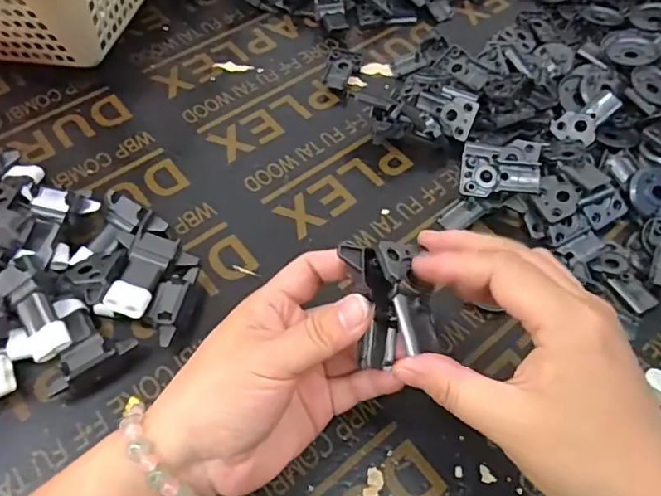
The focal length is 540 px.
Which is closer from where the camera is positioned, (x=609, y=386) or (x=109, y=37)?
(x=609, y=386)

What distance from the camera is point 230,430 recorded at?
0.249 m

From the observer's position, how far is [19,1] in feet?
1.379

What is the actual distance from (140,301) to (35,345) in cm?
6.8

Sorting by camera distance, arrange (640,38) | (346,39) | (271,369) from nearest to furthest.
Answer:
(271,369)
(640,38)
(346,39)

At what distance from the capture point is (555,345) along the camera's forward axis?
0.703 ft

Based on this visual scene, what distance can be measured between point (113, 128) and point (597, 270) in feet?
1.356

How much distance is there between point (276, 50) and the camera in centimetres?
53.6

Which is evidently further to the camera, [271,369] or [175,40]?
[175,40]

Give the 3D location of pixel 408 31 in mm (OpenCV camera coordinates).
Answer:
(80, -220, 551)

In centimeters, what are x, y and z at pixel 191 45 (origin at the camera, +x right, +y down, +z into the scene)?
(-13.6, -20.0, 54.0)

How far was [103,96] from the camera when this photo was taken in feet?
1.640

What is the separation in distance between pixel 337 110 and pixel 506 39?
0.178 m

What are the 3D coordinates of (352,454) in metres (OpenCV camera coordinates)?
(0.014, 0.128, 0.335)

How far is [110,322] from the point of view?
381 mm

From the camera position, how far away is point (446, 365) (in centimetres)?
24.4

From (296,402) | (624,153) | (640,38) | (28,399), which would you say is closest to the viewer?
(296,402)

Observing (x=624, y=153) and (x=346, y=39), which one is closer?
(x=624, y=153)

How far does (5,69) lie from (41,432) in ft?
1.139

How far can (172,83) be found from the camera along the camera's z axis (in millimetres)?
510

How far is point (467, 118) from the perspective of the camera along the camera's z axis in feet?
1.470

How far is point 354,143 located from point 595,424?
1.040ft

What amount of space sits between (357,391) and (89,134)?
0.338 meters
